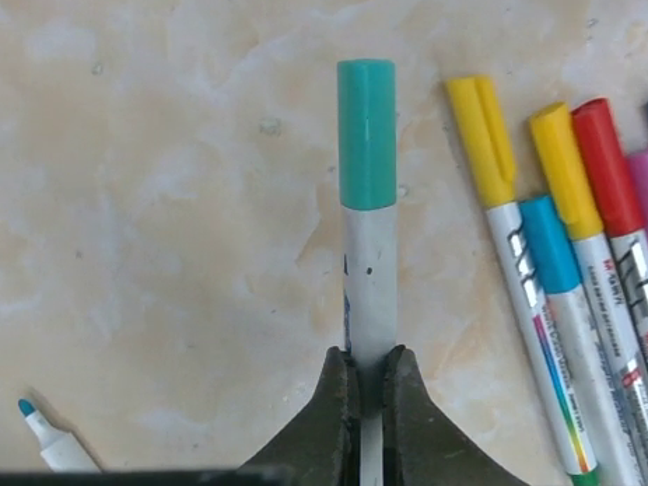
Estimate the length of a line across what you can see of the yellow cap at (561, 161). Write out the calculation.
Real size ≈ 4.1 cm
Endpoints: (545, 106), (584, 238)
Size in pixels = sqrt((584 - 545)^2 + (238 - 106)^2) = 138 px
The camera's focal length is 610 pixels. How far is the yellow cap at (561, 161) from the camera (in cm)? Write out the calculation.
Depth = focal length * real size / size in pixels = 610 * 4.1 / 138 = 18.1 cm
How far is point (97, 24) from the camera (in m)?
0.199
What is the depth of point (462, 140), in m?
0.189
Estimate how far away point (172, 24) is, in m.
0.196
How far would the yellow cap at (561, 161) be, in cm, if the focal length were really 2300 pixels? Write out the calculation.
Depth = focal length * real size / size in pixels = 2300 * 4.1 / 138 = 68.3 cm
